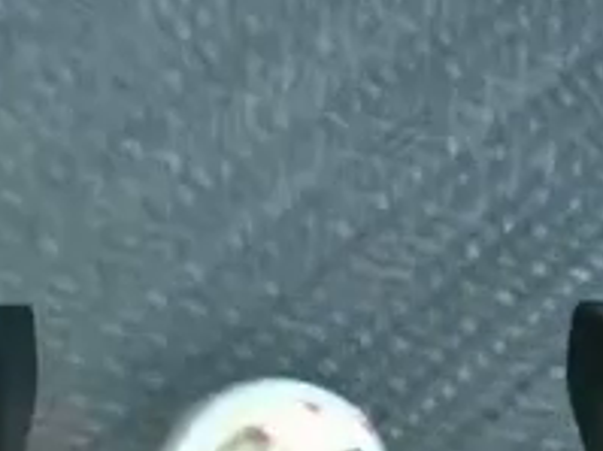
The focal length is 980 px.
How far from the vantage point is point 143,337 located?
21.2 centimetres

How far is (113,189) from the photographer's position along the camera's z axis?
0.207 m

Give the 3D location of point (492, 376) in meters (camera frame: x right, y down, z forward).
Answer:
(0.044, 0.035, 0.234)

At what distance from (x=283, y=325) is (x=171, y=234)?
32 mm

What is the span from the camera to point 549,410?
0.783ft

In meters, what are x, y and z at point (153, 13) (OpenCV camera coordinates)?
(-0.032, -0.045, 0.206)

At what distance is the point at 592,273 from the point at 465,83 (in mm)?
55

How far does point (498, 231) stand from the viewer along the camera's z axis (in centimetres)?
23.1

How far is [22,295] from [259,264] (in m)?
0.051

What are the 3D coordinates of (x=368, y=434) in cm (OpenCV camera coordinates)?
(1.3, 4.4, 21.0)

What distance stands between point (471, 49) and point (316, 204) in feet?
0.165

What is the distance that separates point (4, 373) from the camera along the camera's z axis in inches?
3.65

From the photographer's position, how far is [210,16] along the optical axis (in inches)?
8.25

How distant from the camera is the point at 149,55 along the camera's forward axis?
0.207m

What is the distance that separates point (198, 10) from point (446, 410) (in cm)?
10.7

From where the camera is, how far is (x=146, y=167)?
209 mm

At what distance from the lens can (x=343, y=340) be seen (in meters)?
0.224
